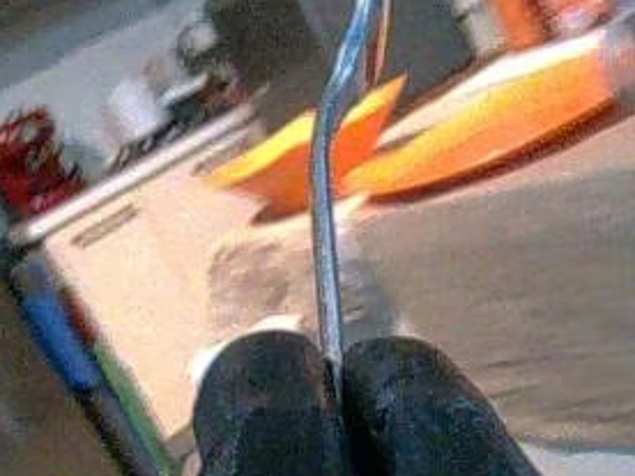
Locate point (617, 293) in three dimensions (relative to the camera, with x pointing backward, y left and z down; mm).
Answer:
(-584, -184, 35)

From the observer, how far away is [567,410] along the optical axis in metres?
0.649

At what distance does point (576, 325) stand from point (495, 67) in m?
0.414

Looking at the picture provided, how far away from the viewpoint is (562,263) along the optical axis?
60.5 centimetres

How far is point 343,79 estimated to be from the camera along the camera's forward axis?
0.122 metres

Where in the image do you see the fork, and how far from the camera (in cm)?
(325, 198), 11.9 cm

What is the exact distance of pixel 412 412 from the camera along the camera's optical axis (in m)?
0.076

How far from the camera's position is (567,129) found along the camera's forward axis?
0.649 m

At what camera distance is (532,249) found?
24.35 inches

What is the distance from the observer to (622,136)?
582 millimetres

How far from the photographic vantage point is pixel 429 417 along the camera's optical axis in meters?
0.075

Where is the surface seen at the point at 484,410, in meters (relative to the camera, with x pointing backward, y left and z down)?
(-0.080, -0.014, 0.015)
